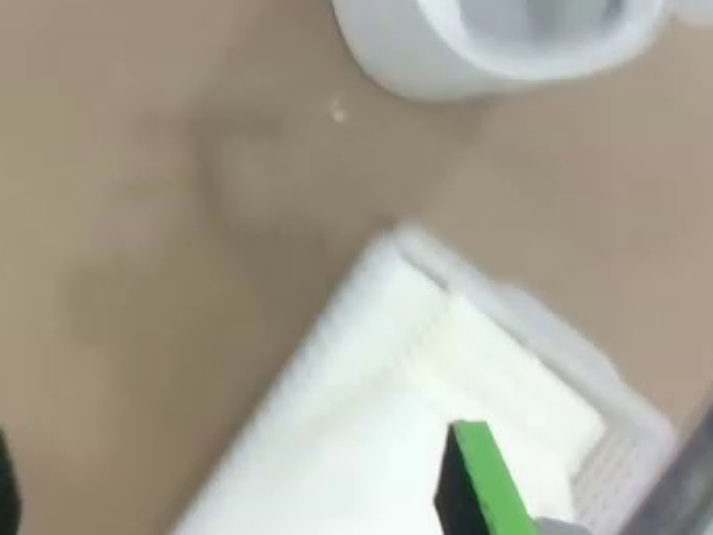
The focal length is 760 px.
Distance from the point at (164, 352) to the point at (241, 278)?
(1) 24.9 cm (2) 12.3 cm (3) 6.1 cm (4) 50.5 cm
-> 3
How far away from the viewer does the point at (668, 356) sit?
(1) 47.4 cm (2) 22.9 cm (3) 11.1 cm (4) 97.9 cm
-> 1
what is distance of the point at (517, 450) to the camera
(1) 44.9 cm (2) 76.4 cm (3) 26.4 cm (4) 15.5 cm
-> 1
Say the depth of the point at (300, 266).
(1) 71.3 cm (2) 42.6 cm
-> 2
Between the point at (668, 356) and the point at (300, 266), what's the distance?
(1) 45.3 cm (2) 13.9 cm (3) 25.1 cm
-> 3
